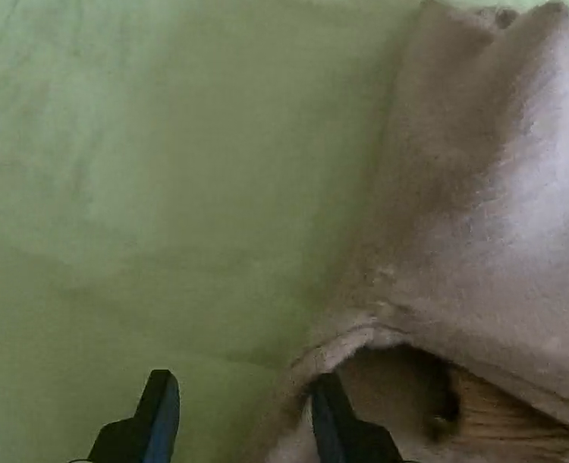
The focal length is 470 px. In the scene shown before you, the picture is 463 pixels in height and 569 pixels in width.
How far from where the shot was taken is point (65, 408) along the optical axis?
0.393 feet

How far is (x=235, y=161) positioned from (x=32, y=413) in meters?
0.106

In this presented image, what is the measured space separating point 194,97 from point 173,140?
21 mm

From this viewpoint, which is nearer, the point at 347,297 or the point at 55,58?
the point at 347,297

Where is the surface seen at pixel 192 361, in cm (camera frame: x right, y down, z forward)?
(-2.7, 3.8, 13.2)

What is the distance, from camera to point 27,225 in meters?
0.144

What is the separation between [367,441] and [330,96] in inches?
5.12

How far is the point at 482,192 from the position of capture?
0.446 feet

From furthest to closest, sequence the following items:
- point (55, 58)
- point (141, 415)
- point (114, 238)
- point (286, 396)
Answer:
point (55, 58)
point (114, 238)
point (286, 396)
point (141, 415)

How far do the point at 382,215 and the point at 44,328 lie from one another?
114 mm

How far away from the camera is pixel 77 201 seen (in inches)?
5.90

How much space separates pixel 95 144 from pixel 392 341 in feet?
0.400

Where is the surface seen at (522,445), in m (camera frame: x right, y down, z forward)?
(0.076, 0.065, 0.123)

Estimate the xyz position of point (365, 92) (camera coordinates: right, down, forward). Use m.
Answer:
(0.033, -0.055, 0.180)

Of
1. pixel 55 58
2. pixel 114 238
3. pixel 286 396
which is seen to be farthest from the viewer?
pixel 55 58

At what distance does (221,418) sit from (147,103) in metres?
0.116

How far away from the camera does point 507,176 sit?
138 mm

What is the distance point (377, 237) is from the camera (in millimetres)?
148

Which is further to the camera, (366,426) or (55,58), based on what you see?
(55,58)

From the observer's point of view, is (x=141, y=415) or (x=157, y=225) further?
(x=157, y=225)

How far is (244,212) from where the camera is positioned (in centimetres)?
15.3

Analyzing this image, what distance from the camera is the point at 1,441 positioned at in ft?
0.363

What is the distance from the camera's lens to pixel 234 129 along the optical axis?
0.546 feet
